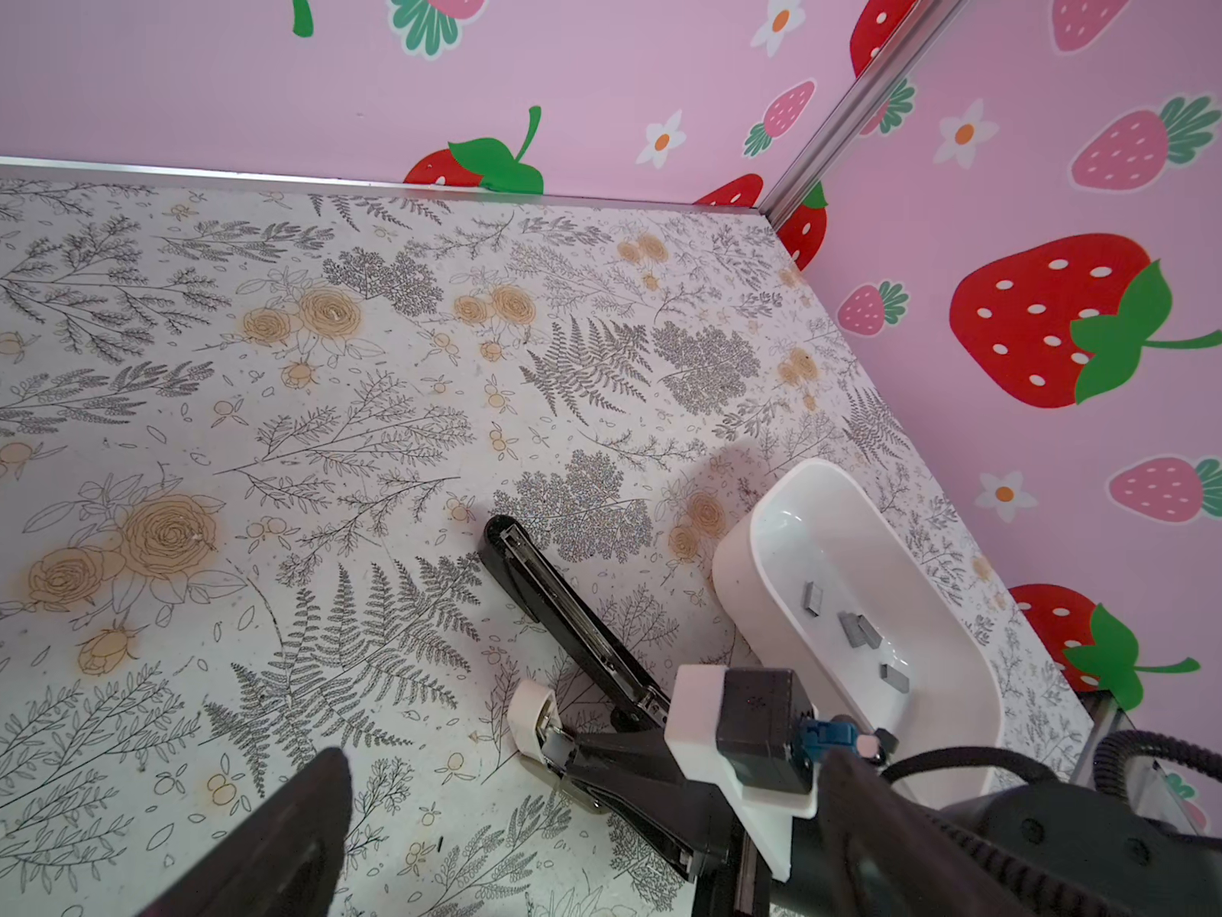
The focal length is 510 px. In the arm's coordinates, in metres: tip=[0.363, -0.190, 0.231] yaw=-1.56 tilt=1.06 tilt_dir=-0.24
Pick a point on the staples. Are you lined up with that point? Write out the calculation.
Staples: pixel (857, 631)
Where the gripper would land if lowered straight down: (415, 801)
Error right in the picture ≈ 0.361 m
Error up in the picture ≈ 0.120 m
Picture right, in the arm's axes = (cos(yaw), sin(yaw)) = (cos(-1.56), sin(-1.56)) = (0.011, -1.000)
Picture up, in the arm's axes = (-sin(yaw), cos(yaw)) = (1.000, 0.011)
Move = error right × picture right + error up × picture up = 0.361 × (0.011, -1.000) + 0.120 × (1.000, 0.011) = (0.124, -0.360) m
Target = tip + move = (0.363, -0.190) + (0.124, -0.360) = (0.487, -0.550) m
Length of the move = √(0.124² + (-0.360)²) = 0.381 m
Lined up (within 0.02 m)? 0.381 ≥ 0.02, so no
